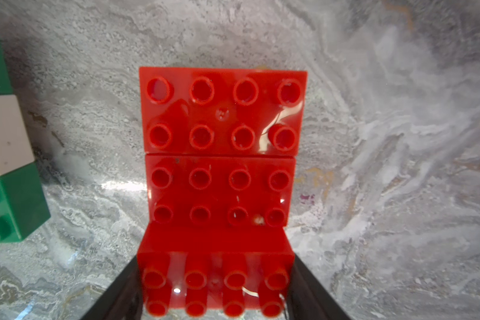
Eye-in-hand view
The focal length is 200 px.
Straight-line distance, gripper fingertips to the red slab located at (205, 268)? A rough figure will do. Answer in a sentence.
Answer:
Distance from the claw tips to the red slab located at (205, 268) is estimated at 18 mm.
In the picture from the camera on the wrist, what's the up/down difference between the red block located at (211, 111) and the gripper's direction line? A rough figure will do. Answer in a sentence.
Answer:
For the arm to point straight at the red block located at (211, 111), its up/down shift in the gripper's own frame is 66 mm up.
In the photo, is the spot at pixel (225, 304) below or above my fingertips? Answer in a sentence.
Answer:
In the photo, the spot at pixel (225, 304) is below the fingertips.
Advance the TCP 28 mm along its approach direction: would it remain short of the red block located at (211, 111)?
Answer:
No.
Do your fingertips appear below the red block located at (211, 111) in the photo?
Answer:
Yes.
